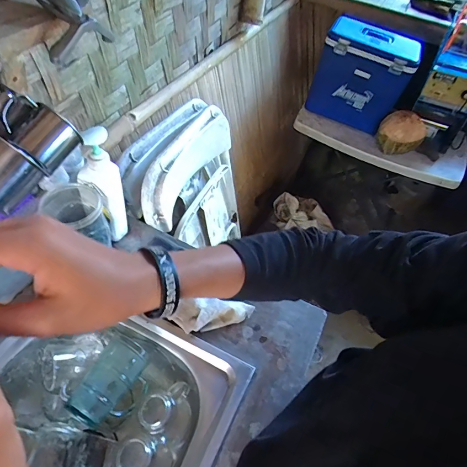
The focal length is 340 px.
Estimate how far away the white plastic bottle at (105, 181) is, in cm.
63.2
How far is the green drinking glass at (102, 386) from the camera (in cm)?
53.1
